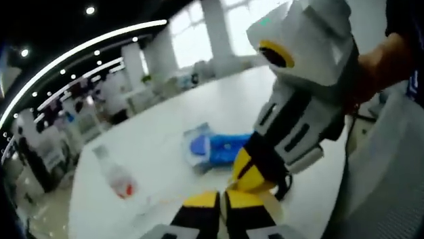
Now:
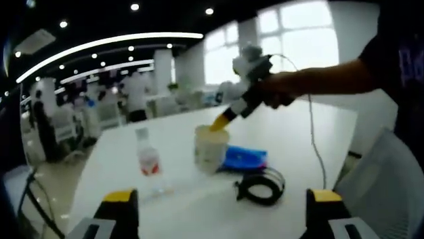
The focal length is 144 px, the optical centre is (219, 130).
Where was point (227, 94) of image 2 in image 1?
[203, 73]
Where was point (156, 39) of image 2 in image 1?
[120, 36]
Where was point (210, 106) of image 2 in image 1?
[187, 89]
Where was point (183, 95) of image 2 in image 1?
[159, 84]
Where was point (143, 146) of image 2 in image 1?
[108, 168]
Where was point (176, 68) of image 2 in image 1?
[146, 59]
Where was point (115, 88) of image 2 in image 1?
[90, 97]
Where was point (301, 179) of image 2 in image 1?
hidden
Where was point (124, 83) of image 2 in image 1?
[100, 88]
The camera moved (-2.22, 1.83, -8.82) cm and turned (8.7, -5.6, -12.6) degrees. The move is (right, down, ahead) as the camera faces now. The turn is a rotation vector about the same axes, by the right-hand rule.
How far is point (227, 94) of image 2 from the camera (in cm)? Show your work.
In image 1: (203, 73)
Lens distortion: small
Without the rotation = (203, 73) rotated by (-8.7, 5.6, 12.6) degrees = (227, 97)
Disparity in y = 97 - 94 = 3 px, too small to triangulate
Depth by eye ~ 254.8 cm
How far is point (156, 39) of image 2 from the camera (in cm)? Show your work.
In image 1: (120, 36)
Lens distortion: too large to triangulate
Depth by eye ~ 422.2 cm
